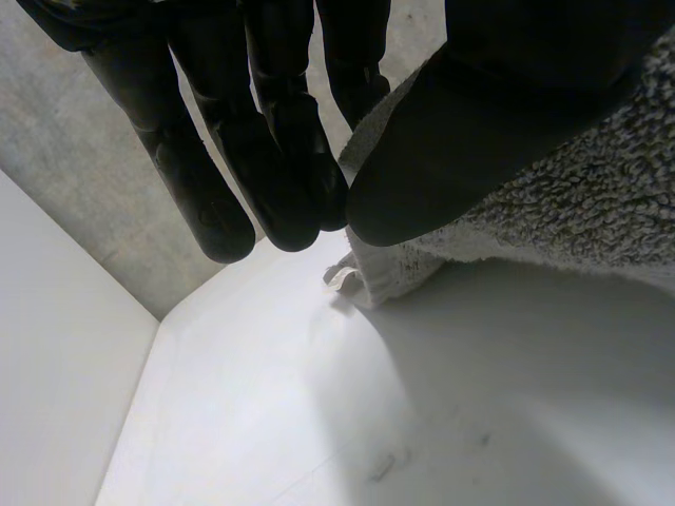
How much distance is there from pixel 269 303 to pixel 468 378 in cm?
29.6

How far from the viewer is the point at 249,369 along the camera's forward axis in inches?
14.93

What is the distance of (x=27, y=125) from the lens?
0.611 m

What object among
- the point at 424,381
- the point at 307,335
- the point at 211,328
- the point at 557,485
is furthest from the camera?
the point at 211,328

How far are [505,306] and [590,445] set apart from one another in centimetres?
9.6

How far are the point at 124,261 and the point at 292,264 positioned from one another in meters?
0.344

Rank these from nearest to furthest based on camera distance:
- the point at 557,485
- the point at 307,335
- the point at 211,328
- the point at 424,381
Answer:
the point at 557,485
the point at 424,381
the point at 307,335
the point at 211,328

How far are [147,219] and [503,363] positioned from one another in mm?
634

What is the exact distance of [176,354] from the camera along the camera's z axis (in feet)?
1.736

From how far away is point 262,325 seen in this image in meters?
0.438

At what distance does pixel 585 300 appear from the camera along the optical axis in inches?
8.45

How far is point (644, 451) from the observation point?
0.487 feet

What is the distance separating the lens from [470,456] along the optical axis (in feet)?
0.608

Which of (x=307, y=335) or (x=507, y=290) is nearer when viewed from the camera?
(x=507, y=290)

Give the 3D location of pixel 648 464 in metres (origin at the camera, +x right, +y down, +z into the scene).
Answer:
(0.109, 0.073, 0.145)

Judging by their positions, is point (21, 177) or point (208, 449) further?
point (21, 177)

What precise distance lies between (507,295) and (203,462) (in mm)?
249

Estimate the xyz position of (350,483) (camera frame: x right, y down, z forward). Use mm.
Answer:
(6, 118, 213)

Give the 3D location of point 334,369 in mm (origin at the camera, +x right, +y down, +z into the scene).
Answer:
(-3, 82, 300)

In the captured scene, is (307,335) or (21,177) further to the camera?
(21,177)

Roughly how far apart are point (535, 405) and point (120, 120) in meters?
0.681

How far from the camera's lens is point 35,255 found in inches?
21.65

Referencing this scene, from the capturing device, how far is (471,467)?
181mm
